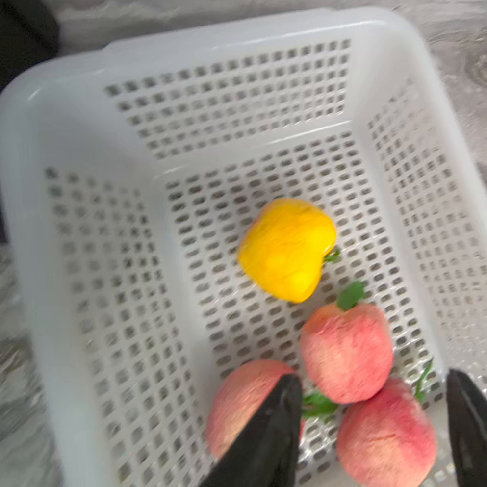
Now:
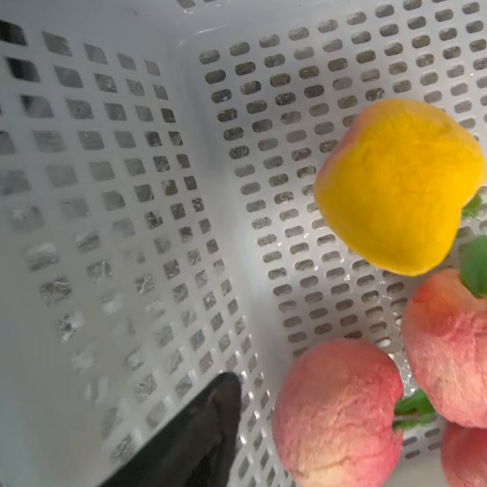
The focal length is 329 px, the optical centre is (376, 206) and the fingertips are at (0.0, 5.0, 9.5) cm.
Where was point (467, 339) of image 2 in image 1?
[332, 331]
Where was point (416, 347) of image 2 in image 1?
[306, 347]
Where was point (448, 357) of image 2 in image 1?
[322, 345]
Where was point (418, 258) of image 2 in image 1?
[296, 283]
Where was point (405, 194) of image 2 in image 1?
[285, 244]
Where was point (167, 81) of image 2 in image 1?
[145, 199]
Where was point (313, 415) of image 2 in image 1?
[234, 397]
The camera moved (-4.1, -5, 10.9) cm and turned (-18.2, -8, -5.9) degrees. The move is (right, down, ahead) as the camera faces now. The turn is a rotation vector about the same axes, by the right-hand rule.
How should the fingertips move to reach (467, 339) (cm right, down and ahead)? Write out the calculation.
Same point in image 1: (332, 331)
Lens distortion: small
Without the rotation = (332, 331) rotated by (18.2, 8, 5.9) degrees = (373, 218)
Parallax in y = 218 − 339 = -121 px
Pixels from centre = 218 − 206 = 12 px
Depth = (focal length × move down − pixels from centre × move ahead) ÷ parallax = (329 × (-5) − 12 × 10.9) ÷ (-121) = (-1645 − 130.8) ÷ (-121) = -1775.8 ÷ (-121) = 14.7 cm
Right of the camera ≈ 4.0 cm
Down from the camera ≈ 5.5 cm
From the fingertips = (right, down, depth) − fingertips = (4.0, 5.5, 14.7) − (0.0, 5.0, 9.5) = (4.0, 0.5, 5.2) cm
Is that point where the fingertips would close? no
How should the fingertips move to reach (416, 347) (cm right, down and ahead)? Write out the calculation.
Same point in image 1: (306, 347)
Lens distortion: small
Without the rotation = (306, 347) rotated by (18.2, 8, 5.9) degrees = (349, 228)
Parallax in y = 228 − 347 = -119 px
Pixels from centre = 228 − 206 = 22 px
Depth = (focal length × move down − pixels from centre × move ahead) ÷ parallax = (329 × (-5) − 22 × 10.9) ÷ (-119) = (-1645 − 239.8) ÷ (-119) = -1884.8 ÷ (-119) = 15.8 cm
Right of the camera ≈ 1.9 cm
Down from the camera ≈ 6.4 cm
From the fingertips = (right, down, depth) − fingertips = (1.9, 6.4, 15.8) − (0.0, 5.0, 9.5) = (1.9, 1.4, 6.3) cm
Is that point where the fingertips would close? no
